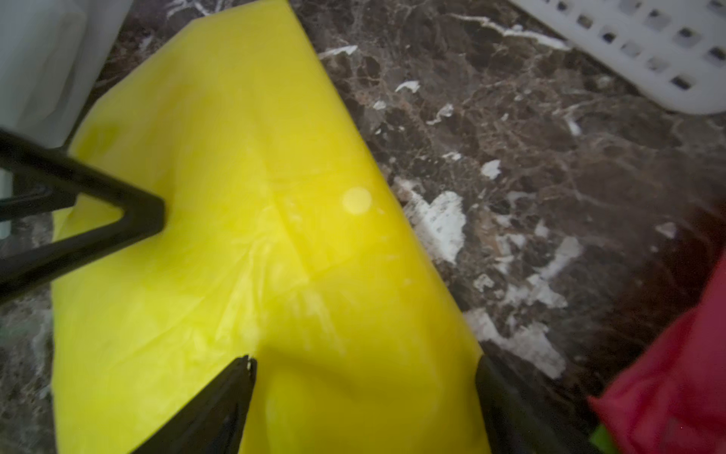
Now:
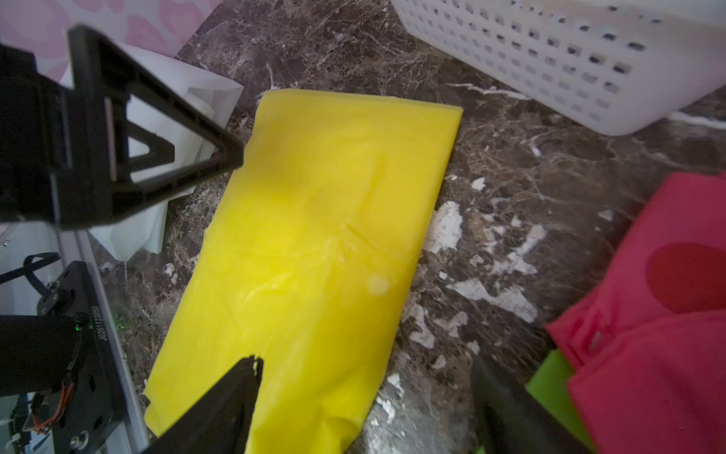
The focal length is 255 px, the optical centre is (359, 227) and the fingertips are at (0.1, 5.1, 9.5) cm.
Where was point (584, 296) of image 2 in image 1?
[639, 351]
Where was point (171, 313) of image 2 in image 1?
[28, 332]
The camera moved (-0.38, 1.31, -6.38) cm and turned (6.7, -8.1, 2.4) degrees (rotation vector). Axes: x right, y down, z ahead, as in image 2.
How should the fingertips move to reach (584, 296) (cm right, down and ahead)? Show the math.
Match in image 1: (639, 351)
Lens distortion: small
With the camera's turn undone = (639, 351) rotated by (-6.7, 8.1, -2.4) degrees = (769, 405)
Shift in x = 769 - 584 = 185 px
Pixels from centre = 769 - 359 = 410 px
Depth = (focal length * move right - pixels from centre * move ahead) / shift = (255 * (-0.38) - 410 * (-6.38)) / 185 = (-96.9 - (-2615.8)) / 185 = 2518.9 / 185 = 13.6 cm
Right of the camera ≈ 12.0 cm
Down from the camera ≈ 3.4 cm
Offset = (right, down, depth) - fingertips = (12.0, 3.4, 13.6) - (0.1, 5.1, 9.5) = (11.9, -1.7, 4.1) cm
Between the fingers? no
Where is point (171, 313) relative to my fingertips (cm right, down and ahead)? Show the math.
Match in image 1: (28, 332)
Lens distortion: small
With the camera's turn undone = (28, 332) rotated by (-6.7, 8.1, -2.4) degrees = (101, 361)
Shift in x = 101 - 171 = -70 px
Pixels from centre = 101 - 359 = -258 px
Depth = (focal length * move right - pixels from centre * move ahead) / shift = (255 * (-0.38) - (-258) * (-6.38)) / (-70) = (-96.9 - 1646.04) / (-70) = -1742.94 / (-70) = 24.9 cm
Right of the camera ≈ -18.4 cm
Down from the camera ≈ 7.9 cm
Offset = (right, down, depth) - fingertips = (-18.4, 7.9, 24.9) - (0.1, 5.1, 9.5) = (-18.5, 2.8, 15.4) cm
Between the fingers? no
